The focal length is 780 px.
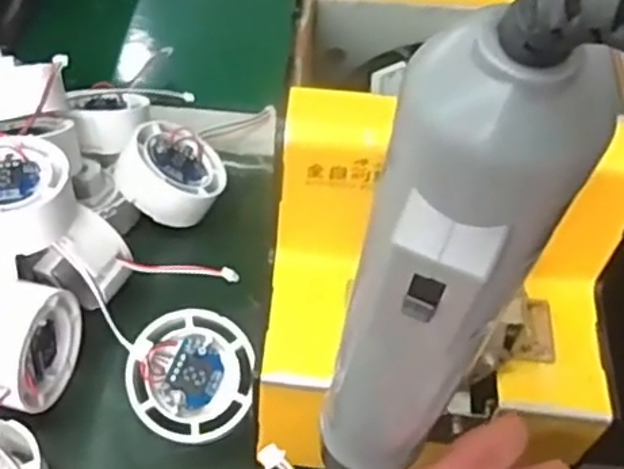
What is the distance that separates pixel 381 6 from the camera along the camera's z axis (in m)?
0.317

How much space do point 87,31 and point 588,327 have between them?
1.315 ft

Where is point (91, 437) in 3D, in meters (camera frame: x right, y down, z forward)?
(-0.097, 0.089, 0.335)

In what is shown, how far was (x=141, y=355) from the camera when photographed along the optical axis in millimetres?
324

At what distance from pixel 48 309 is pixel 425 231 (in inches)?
9.31

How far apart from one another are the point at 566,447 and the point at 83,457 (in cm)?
19.3

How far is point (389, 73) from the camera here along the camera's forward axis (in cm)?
32.3

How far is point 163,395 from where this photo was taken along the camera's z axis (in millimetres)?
322

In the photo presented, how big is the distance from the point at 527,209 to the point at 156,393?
0.747 ft

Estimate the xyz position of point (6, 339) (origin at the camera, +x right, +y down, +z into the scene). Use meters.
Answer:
(-0.126, 0.043, 0.311)

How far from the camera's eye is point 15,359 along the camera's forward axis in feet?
1.018

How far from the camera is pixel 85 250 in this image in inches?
13.57

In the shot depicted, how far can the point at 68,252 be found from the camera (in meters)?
0.335

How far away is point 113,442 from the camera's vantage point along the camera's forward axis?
0.333m

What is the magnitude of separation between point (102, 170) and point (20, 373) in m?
0.130

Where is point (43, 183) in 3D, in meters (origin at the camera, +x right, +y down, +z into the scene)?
(-0.114, -0.021, 0.323)

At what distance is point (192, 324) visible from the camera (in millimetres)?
330
